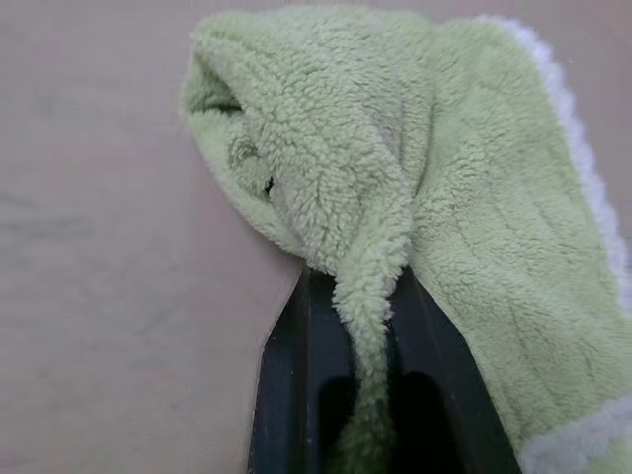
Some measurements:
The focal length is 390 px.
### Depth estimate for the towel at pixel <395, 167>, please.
Roughly 7.5 cm.

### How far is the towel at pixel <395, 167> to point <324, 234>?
Roughly 1.9 cm.

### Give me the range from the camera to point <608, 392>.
Roughly 7.3 cm.

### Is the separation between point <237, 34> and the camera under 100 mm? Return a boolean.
True

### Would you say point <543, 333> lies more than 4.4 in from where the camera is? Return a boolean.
False

